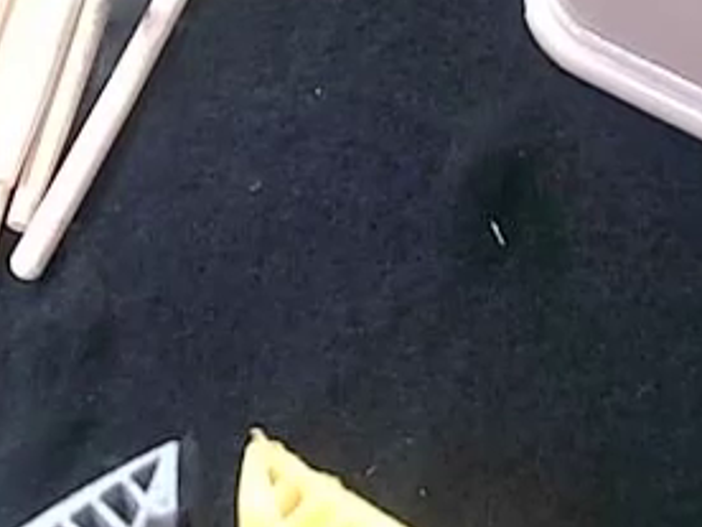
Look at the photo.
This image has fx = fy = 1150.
Depth of the surface at (97, 255) from the viewer?
0.186 m
depth from camera for the surface at (31, 507)
0.171 m
I need the actual distance from the surface at (499, 434) to the surface at (230, 21), not the on-screen one.
0.086 m
Is the gap between the camera and the surface at (24, 182) smaller than 0.4 m?
Yes
Can you tell how far the surface at (499, 434) is from the camera?
0.172 m
Say the depth of the surface at (420, 161).
0.190 m
From the camera, how far is the surface at (507, 217)?
0.185 m
I'm checking: the surface at (230, 21) further than 0.3 m from the camera?
No
